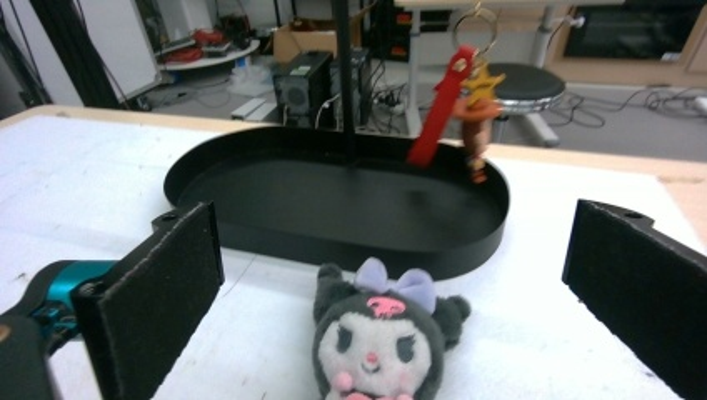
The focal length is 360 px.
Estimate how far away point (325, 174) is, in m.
0.363
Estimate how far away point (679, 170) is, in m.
0.380
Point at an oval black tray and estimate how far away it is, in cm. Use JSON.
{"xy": [334, 200], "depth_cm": 32.8}
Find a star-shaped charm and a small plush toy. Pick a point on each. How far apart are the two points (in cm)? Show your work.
Star-shaped charm: pixel (481, 87), depth ~ 26.8 cm
Small plush toy: pixel (381, 339), depth ~ 16.1 cm
Gap across the image ~ 16.7 cm
Depth gap = 26.8 - 16.1 = 10.7 cm
Distance = sqrt(gap across the image**2 + depth gap**2) = sqrt(16.7**2 + 10.7**2) = 19.8 cm
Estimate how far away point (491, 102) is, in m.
0.271
